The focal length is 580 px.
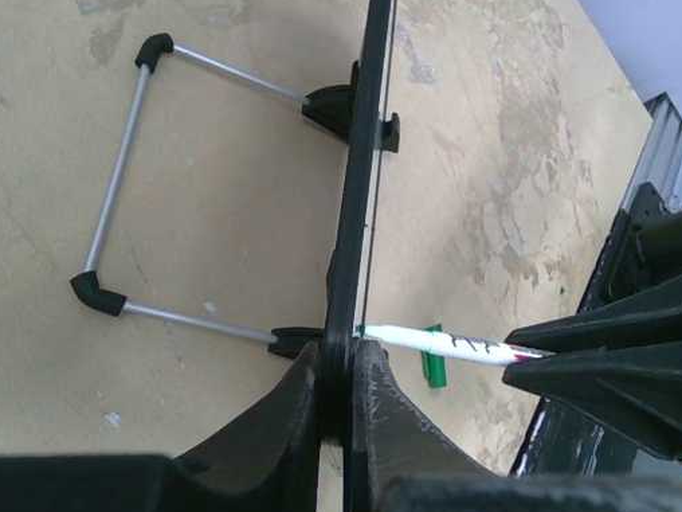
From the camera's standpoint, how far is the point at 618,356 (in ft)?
0.71

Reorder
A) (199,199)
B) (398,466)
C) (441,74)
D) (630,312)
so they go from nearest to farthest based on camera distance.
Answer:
(398,466), (630,312), (199,199), (441,74)

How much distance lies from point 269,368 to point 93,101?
16.6 centimetres

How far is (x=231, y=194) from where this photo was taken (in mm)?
333

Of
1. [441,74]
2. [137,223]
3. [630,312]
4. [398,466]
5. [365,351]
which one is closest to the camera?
[398,466]

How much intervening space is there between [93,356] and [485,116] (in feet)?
1.23

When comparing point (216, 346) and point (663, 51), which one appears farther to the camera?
point (663, 51)

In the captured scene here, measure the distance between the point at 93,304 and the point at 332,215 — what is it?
0.15 metres

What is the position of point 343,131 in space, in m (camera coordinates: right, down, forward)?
(0.002, -0.083, 0.386)

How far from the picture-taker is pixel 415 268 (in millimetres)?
401

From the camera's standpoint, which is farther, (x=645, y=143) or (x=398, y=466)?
(x=645, y=143)

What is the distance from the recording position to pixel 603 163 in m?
0.61

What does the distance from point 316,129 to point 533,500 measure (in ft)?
1.20

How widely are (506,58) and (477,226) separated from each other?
201mm

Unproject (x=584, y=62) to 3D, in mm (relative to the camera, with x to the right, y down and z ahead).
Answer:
(283, -224, 650)

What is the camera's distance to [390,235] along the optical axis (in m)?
0.40

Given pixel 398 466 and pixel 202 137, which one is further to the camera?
pixel 202 137

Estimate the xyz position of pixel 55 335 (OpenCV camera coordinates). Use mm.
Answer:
(-126, 35, 261)

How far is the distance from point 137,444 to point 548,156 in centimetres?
44.3

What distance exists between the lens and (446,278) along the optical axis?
1.365 feet

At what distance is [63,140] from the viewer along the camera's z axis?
0.942 feet

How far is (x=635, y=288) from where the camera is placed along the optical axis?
1.820 ft

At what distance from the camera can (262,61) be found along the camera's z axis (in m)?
0.37
